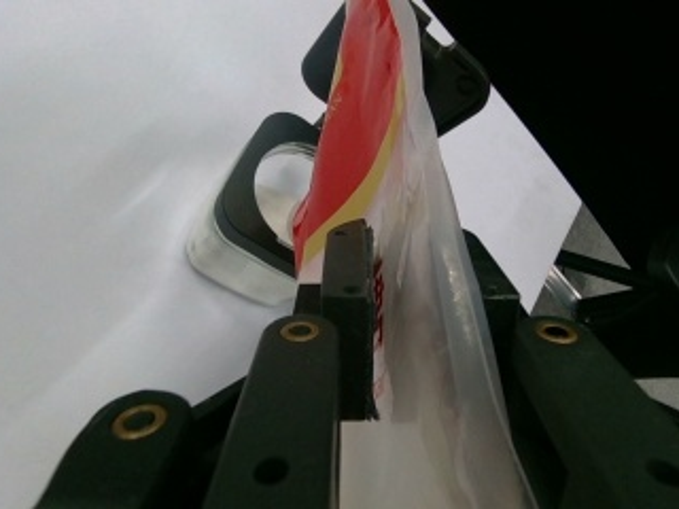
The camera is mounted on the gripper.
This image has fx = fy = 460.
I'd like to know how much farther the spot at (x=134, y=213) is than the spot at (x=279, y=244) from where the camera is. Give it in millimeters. 50 mm
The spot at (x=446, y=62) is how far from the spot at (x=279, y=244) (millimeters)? 106 mm
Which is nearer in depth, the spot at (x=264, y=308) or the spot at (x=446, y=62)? the spot at (x=446, y=62)
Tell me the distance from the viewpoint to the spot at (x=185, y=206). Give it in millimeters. 276 mm
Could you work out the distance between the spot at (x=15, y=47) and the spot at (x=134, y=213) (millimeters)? 109 mm
